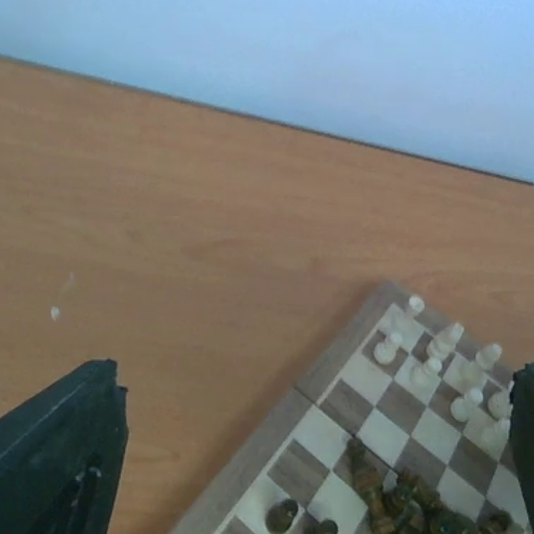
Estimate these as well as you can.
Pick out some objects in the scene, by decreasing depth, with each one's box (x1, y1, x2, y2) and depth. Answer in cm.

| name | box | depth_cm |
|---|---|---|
| white chess piece | [426, 322, 464, 361] | 42.2 |
| white chess piece | [374, 329, 403, 365] | 41.9 |
| white chess piece | [476, 344, 503, 371] | 41.5 |
| white chess piece | [487, 383, 513, 420] | 41.4 |
| white chess piece | [412, 358, 442, 388] | 40.7 |
| white chess piece | [450, 388, 483, 422] | 40.3 |
| white chess piece | [480, 419, 511, 454] | 39.5 |
| wooden chessboard | [172, 283, 527, 534] | 35.2 |
| dark brown chess piece | [347, 437, 396, 534] | 33.8 |
| dark brown chess piece | [383, 469, 425, 534] | 32.8 |

